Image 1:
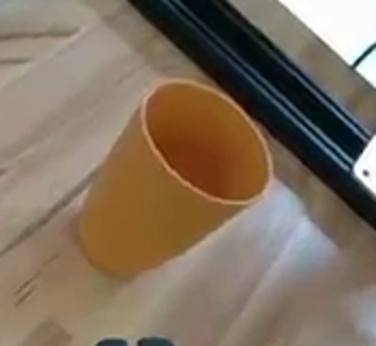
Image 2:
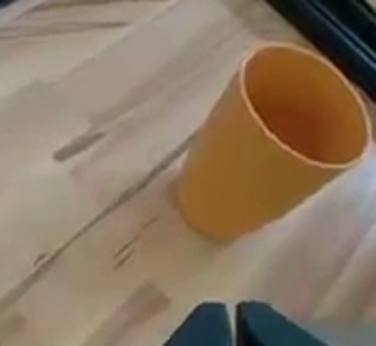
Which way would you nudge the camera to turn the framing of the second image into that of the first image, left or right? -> right
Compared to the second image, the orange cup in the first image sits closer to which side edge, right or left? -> left
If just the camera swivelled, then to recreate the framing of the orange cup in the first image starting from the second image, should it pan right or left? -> right
